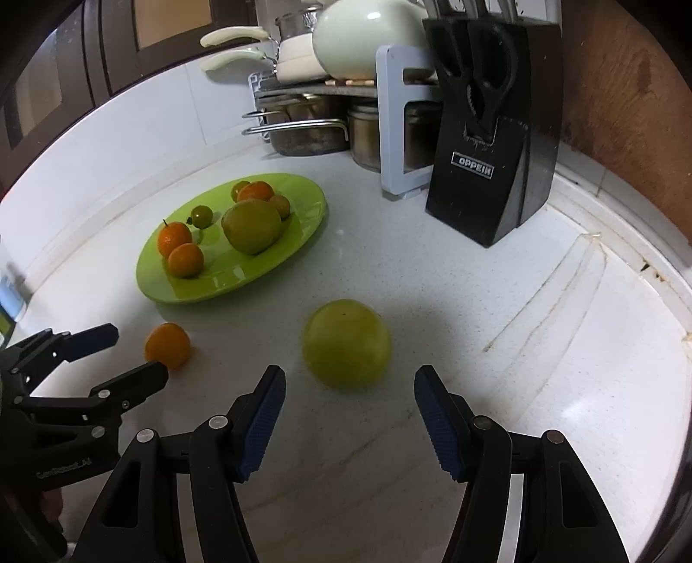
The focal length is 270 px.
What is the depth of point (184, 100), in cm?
34.2
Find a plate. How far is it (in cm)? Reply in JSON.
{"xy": [227, 270], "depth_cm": 21.4}
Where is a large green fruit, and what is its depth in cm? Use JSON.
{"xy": [347, 344], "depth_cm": 12.4}
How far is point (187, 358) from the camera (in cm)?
16.3
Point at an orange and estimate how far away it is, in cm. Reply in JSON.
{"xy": [167, 344], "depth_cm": 14.8}
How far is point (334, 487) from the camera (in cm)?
11.3
